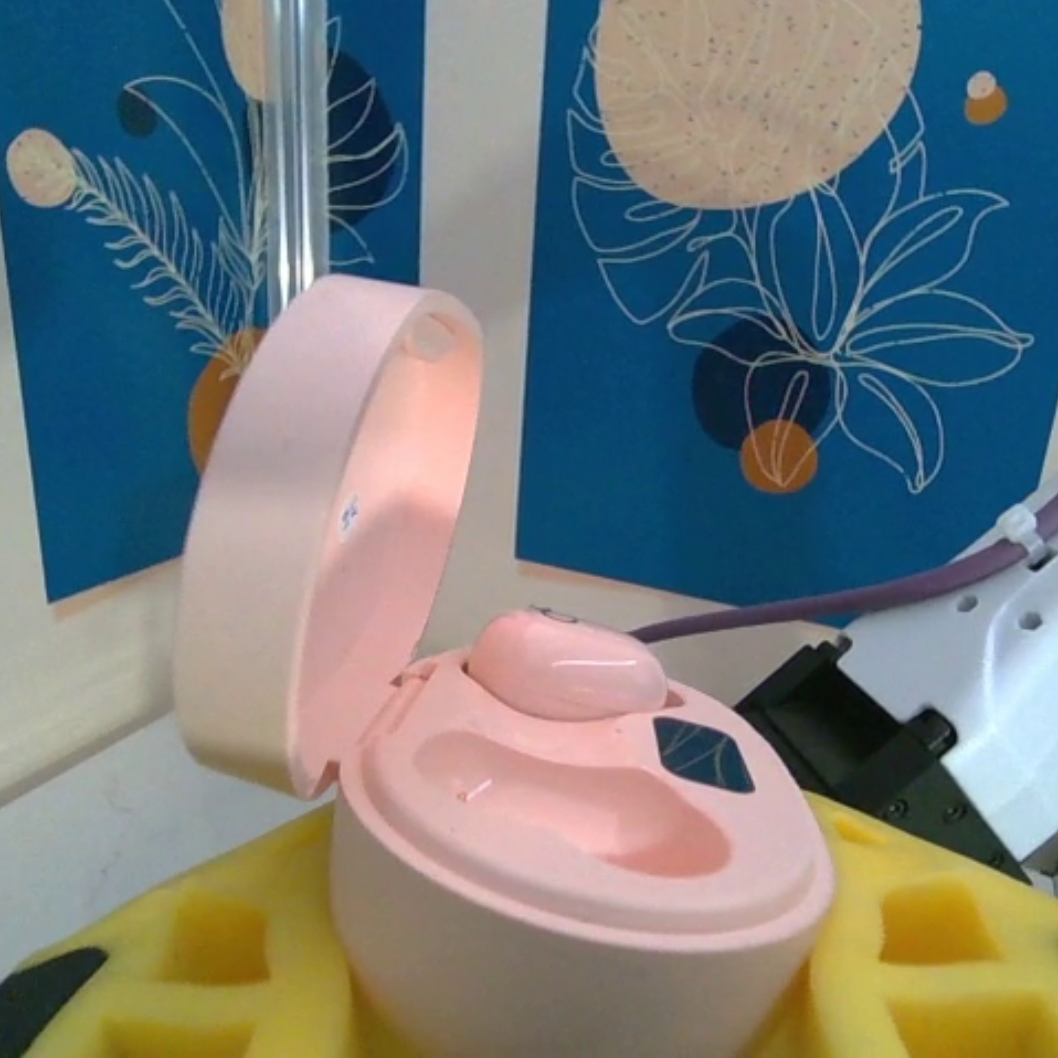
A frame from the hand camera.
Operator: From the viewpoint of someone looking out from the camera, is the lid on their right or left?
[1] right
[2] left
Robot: 2
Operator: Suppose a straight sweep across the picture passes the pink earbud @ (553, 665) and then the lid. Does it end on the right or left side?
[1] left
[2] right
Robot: 1
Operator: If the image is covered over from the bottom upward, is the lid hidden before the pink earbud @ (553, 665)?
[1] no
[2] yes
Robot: 1
